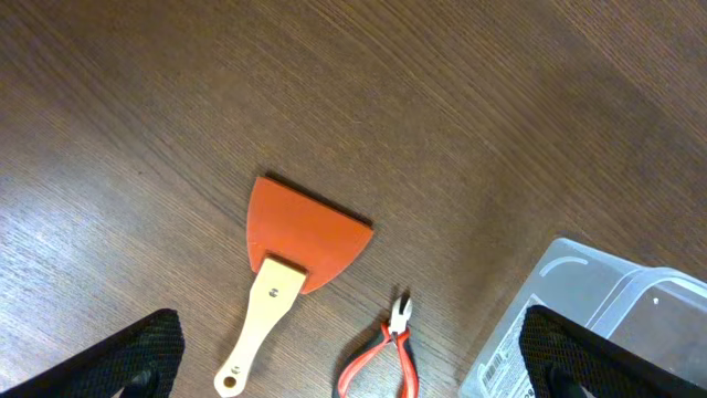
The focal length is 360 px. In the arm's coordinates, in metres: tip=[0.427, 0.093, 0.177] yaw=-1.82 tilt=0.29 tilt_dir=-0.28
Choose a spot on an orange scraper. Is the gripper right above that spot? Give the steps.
Orange scraper: at (307, 239)
Where the gripper would land: (351, 203)
Offset right in the picture ≈ -0.033 m
Offset up in the picture ≈ -0.027 m
Picture right, in the arm's axes = (cos(yaw), sin(yaw)) = (cos(-1.82), sin(-1.82)) = (-0.247, -0.969)
Picture up, in the arm's axes = (-sin(yaw), cos(yaw)) = (0.969, -0.247)
Move = offset right × picture right + offset up × picture up = -0.033 × (-0.247, -0.969) + (-0.027) × (0.969, -0.247) = (-0.018, 0.039) m
Target = tip + move = (0.427, 0.093) + (-0.018, 0.039) = (0.409, 0.132) m
Distance to move = √((-0.018)² + 0.039²) = 0.043 m
Lined up (within 0.02 m)? 0.043 ≥ 0.02, so no
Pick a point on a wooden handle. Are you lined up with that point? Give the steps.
Wooden handle: at (278, 282)
Where the gripper would land: (351, 203)
Offset right in the picture ≈ -0.056 m
Offset up in the picture ≈ -0.060 m
Picture right, in the arm's axes = (cos(yaw), sin(yaw)) = (cos(-1.82), sin(-1.82)) = (-0.247, -0.969)
Picture up, in the arm's axes = (-sin(yaw), cos(yaw)) = (0.969, -0.247)
Move = offset right × picture right + offset up × picture up = -0.056 × (-0.247, -0.969) + (-0.060) × (0.969, -0.247) = (-0.044, 0.069) m
Target = tip + move = (0.427, 0.093) + (-0.044, 0.069) = (0.383, 0.162) m
Distance to move = √((-0.044)² + 0.069²) = 0.082 m
Lined up (within 0.02 m)? 0.082 ≥ 0.02, so no
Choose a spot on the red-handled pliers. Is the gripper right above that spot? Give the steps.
Red-handled pliers: at (393, 333)
Where the gripper would land: (351, 203)
Offset right in the picture ≈ 0.035 m
Offset up in the picture ≈ -0.109 m
Picture right, in the arm's axes = (cos(yaw), sin(yaw)) = (cos(-1.82), sin(-1.82)) = (-0.247, -0.969)
Picture up, in the arm's axes = (-sin(yaw), cos(yaw)) = (0.969, -0.247)
Move = offset right × picture right + offset up × picture up = 0.035 × (-0.247, -0.969) + (-0.109) × (0.969, -0.247) = (-0.114, -0.007) m
Target = tip + move = (0.427, 0.093) + (-0.114, -0.007) = (0.313, 0.086) m
Distance to move = √((-0.114)² + (-0.007)²) = 0.114 m
Lined up (within 0.02 m)? 0.114 ≥ 0.02, so no
